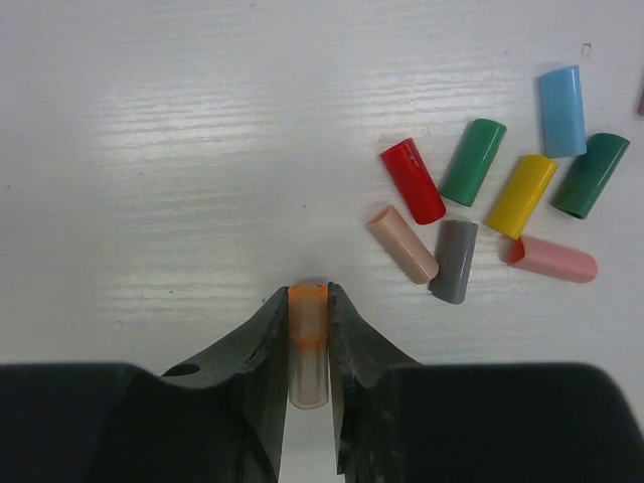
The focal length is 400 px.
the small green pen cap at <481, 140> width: 0.5 inches
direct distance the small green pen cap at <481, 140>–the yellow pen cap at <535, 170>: 0.9 inches
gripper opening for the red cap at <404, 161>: 0.5 inches
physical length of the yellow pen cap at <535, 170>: 1.2 inches
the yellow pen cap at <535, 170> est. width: 0.5 inches
